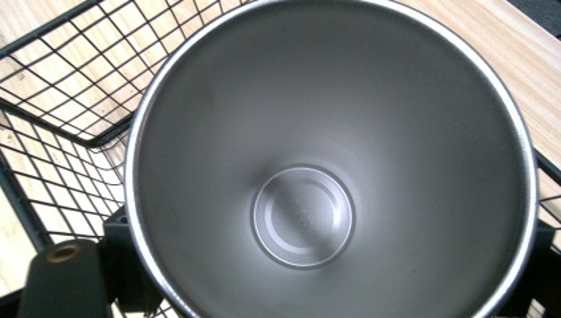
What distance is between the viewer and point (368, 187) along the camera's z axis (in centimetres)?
11.0

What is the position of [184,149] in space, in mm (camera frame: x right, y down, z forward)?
(-26, -3, 78)

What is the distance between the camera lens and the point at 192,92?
75 mm

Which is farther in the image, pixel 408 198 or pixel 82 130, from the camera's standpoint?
pixel 82 130

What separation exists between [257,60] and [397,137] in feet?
0.16

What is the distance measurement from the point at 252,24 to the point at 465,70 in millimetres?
52

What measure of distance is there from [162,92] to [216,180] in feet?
0.12

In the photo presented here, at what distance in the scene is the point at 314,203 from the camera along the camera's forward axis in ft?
0.45

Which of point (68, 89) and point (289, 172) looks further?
point (68, 89)

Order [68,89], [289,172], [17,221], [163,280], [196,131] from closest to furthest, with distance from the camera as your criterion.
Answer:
1. [163,280]
2. [196,131]
3. [289,172]
4. [17,221]
5. [68,89]

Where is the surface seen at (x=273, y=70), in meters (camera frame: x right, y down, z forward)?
(-0.002, -0.027, 0.087)

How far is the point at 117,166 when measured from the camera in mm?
178

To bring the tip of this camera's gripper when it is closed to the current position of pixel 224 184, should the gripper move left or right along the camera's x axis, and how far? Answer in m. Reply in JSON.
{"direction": "left", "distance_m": 0.028}

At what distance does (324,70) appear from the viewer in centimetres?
8.8

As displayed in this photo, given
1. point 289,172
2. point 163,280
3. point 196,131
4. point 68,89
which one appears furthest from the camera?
point 68,89

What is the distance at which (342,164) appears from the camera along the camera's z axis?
119 millimetres

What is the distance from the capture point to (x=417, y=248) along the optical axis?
0.255 feet

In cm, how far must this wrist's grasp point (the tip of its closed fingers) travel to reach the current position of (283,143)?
1.5

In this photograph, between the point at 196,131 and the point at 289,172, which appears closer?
the point at 196,131

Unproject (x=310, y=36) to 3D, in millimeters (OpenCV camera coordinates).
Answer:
(8, -34, 79)

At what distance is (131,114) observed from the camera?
0.19 m

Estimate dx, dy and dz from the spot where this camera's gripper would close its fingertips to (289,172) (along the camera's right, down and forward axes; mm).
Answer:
(-5, 0, 19)

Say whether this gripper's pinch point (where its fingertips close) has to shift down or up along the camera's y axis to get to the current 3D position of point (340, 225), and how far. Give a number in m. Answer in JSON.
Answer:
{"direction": "down", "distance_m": 0.024}

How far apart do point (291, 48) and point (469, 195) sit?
0.195ft

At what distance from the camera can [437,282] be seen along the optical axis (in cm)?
6.3

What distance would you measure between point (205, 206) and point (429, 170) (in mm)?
67

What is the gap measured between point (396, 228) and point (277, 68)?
0.06 metres
